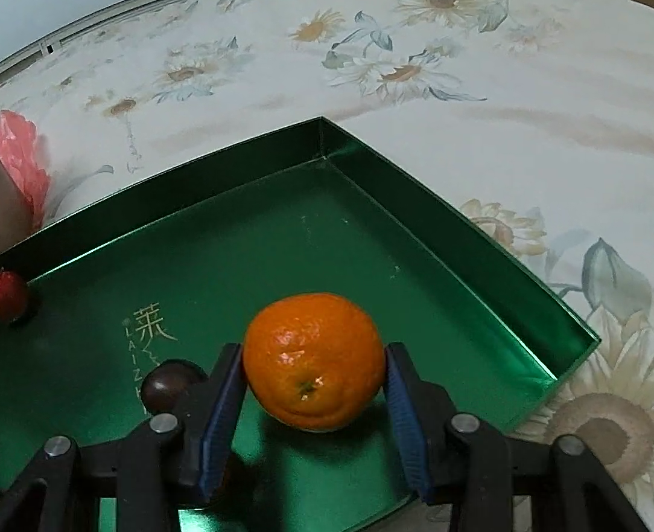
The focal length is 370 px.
viewer distance to the flowered bed cover at (x=445, y=50): 35.5cm
viewer distance to the orange at (x=314, y=359): 9.7cm
viewer distance to the spot at pixel (x=505, y=159): 22.3cm
viewer distance to the spot at pixel (x=432, y=435): 7.5cm
